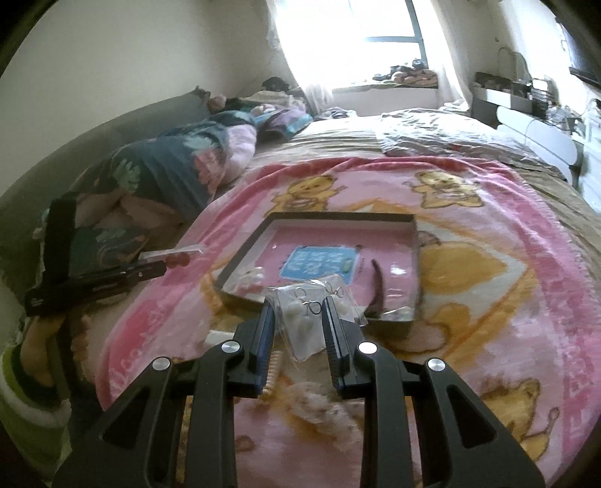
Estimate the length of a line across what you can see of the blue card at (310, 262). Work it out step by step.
True size ≈ 12.3 cm
Edges: (286, 260), (355, 266)
Size in pixels = √((355 - 286)² + (266 - 260)²) = 69 px
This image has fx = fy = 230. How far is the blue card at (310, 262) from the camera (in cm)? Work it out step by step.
Depth = focal length · true size / size in pixels = 230 · 12.3 / 69 = 41.0 cm
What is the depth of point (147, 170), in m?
0.48
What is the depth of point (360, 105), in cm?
229.7
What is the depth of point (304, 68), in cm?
207.0
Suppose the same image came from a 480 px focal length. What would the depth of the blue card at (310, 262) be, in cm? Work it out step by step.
Depth = focal length · true size / size in pixels = 480 · 12.3 / 69 = 85.6 cm
